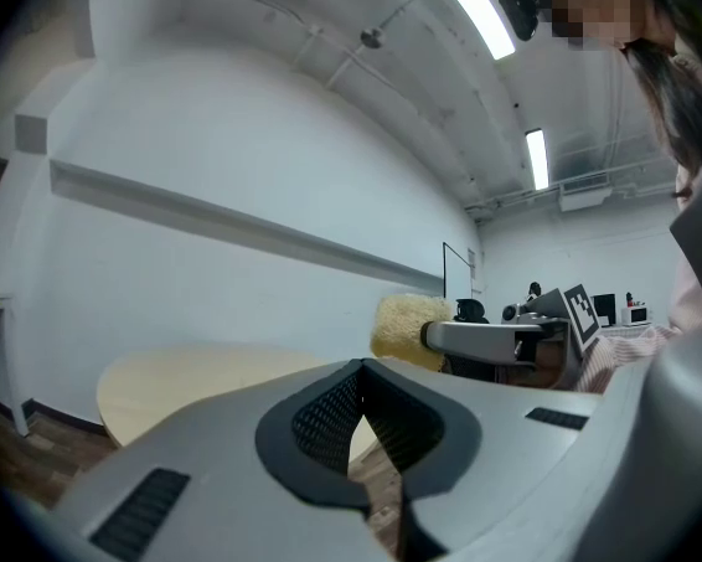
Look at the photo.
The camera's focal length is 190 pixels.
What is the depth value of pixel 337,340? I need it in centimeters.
around 129.1 centimeters
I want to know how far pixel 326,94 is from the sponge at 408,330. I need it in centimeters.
around 196.4 centimeters
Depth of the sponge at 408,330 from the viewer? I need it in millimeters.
around 156 millimeters
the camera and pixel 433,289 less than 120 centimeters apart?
no
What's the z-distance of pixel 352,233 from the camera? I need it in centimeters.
around 127.5 centimeters
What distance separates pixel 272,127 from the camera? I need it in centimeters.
around 92.7 centimeters
